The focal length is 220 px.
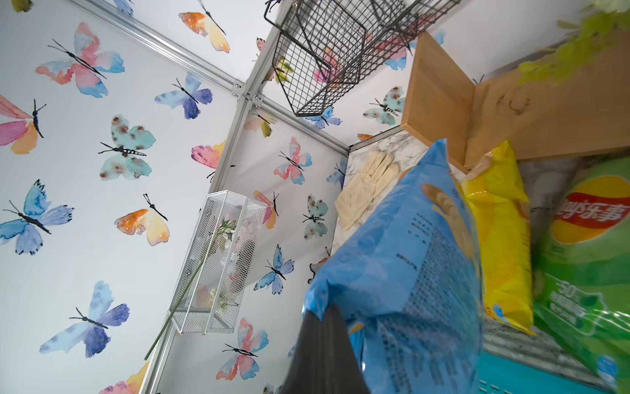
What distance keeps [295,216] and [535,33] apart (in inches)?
25.82

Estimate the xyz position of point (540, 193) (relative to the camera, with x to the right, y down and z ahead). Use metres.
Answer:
(0.338, -0.003, 0.332)

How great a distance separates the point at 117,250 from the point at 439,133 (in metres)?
0.701

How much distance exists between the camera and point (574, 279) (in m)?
0.210

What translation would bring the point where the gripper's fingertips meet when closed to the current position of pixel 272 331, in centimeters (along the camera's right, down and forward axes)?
(-13.5, 33.1, 56.9)

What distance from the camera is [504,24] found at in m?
0.357

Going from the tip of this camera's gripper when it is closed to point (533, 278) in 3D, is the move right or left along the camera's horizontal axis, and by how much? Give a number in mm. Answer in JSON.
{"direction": "right", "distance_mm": 248}

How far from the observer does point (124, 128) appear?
0.536m

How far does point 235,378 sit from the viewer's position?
0.598 metres

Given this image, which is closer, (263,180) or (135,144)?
(135,144)

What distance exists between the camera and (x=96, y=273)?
0.484m

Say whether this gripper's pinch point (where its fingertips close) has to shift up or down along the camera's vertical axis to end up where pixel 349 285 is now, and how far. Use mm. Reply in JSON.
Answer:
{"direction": "up", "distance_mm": 18}

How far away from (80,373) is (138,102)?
22.37 inches

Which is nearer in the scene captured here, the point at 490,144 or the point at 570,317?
the point at 570,317

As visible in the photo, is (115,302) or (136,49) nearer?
(115,302)

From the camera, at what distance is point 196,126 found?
24.21 inches

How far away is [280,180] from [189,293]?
382 millimetres

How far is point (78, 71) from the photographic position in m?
0.495

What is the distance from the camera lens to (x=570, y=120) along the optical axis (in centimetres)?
27.2

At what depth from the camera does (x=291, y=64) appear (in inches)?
21.39

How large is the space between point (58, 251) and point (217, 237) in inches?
12.03

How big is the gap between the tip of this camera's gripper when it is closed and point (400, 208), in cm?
6.6

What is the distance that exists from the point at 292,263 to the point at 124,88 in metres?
0.625

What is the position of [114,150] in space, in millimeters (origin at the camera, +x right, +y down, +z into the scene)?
(-483, -100, 524)

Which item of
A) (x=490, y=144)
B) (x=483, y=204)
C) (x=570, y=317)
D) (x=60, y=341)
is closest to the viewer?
(x=570, y=317)

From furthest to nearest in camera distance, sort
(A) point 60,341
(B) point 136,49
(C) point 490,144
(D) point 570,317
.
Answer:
1. (B) point 136,49
2. (A) point 60,341
3. (C) point 490,144
4. (D) point 570,317

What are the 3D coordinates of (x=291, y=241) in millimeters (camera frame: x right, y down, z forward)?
(-84, 140, 730)
